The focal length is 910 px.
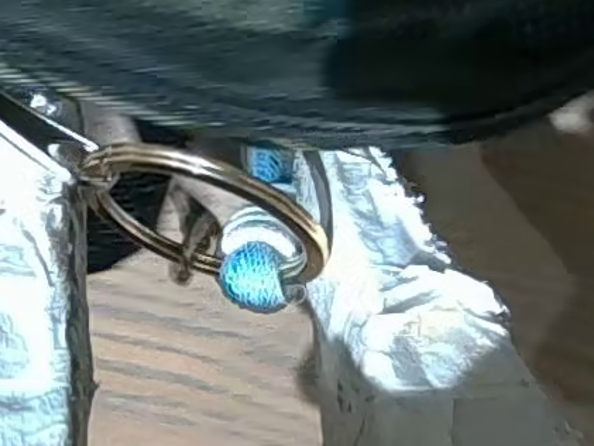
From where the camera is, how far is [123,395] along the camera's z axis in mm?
304

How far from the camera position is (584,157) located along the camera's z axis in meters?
0.259

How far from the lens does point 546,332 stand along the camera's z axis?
10.84 inches

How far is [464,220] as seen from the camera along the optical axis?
0.880ft

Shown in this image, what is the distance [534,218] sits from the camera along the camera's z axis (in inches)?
10.48

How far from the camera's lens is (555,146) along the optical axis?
10.19 inches

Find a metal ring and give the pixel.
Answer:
(203, 209)

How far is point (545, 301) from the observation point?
27.2 centimetres
